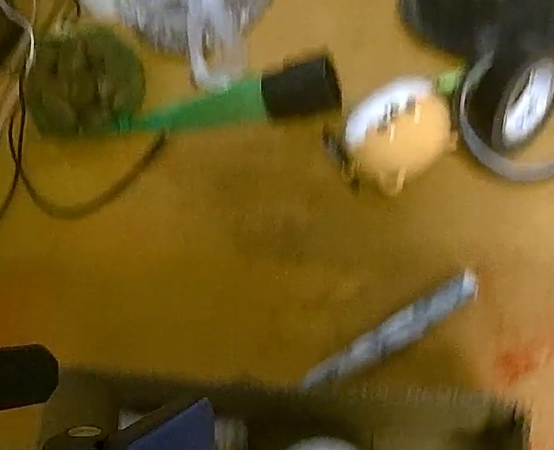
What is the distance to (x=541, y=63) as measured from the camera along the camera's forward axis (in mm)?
313

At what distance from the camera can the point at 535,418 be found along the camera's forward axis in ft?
0.775

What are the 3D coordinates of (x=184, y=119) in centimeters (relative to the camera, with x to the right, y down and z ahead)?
(-7.1, -7.7, 44.0)

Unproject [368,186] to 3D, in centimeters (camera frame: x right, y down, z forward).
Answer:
(5.3, -2.3, 34.5)

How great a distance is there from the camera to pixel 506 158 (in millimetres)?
309

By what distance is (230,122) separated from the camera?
0.426m

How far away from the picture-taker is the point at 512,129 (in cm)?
30.5

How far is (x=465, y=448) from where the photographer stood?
0.242 m

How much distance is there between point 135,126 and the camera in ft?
1.504

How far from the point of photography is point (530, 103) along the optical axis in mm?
305

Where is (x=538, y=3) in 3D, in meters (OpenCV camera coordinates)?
(0.161, -0.147, 0.343)

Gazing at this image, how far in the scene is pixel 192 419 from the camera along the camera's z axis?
0.384 feet
